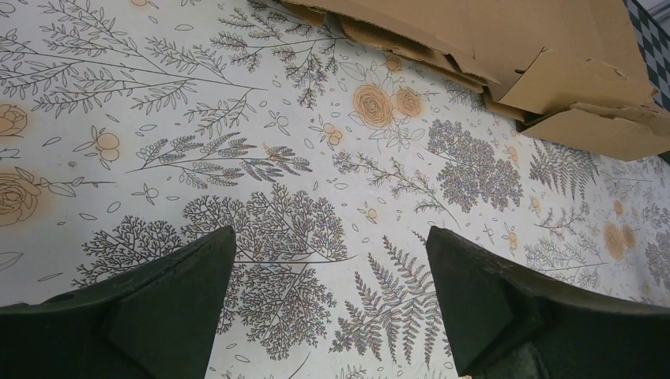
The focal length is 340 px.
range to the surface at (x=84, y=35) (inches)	7.6
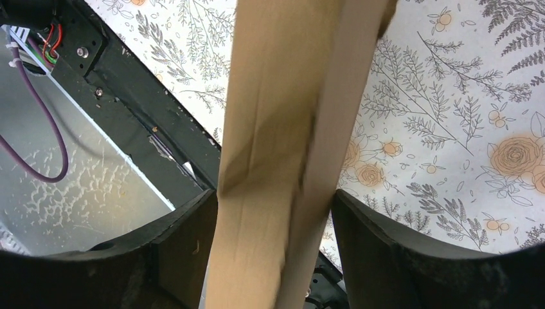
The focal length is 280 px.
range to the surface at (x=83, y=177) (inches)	17.5
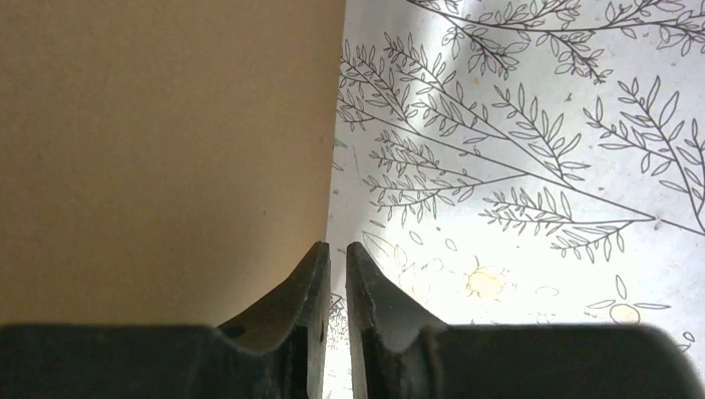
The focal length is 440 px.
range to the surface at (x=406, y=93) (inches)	6.5
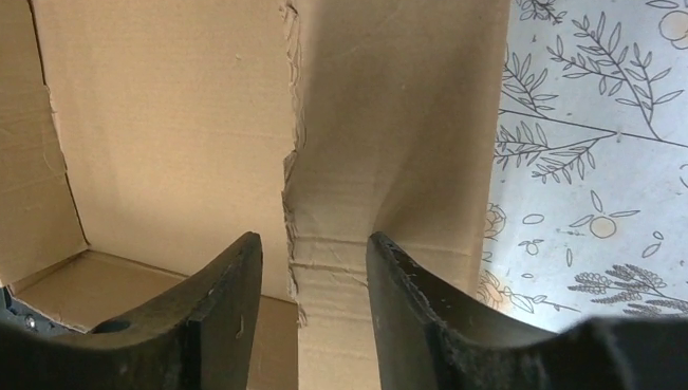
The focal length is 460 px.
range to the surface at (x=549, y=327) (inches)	8.4
